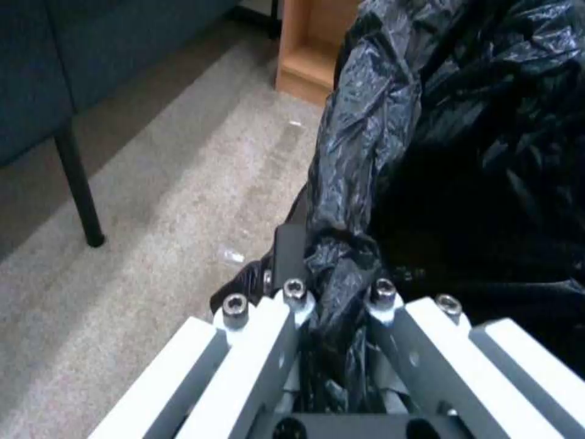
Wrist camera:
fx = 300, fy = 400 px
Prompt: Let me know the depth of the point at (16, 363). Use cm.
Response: I'd estimate 39.6 centimeters.

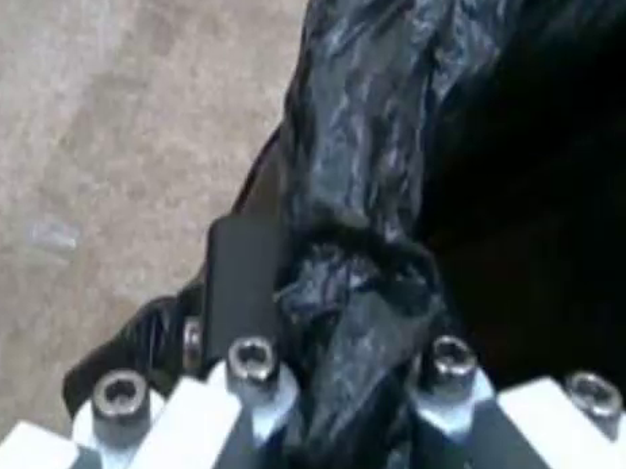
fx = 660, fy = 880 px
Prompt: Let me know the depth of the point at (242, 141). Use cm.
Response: I'd estimate 60.6 centimeters.

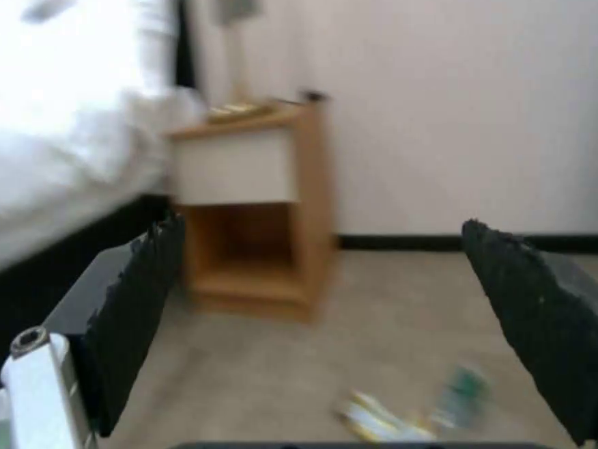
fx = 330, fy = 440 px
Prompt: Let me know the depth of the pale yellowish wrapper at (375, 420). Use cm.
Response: I'd estimate 64.0 centimeters.

